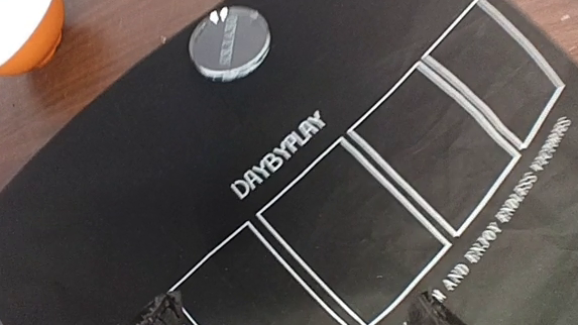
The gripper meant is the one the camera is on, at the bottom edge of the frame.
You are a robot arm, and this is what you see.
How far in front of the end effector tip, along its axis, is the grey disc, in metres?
0.180 m
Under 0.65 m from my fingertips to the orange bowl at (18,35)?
yes
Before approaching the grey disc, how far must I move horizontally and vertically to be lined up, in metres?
left 0.049 m, up 0.052 m
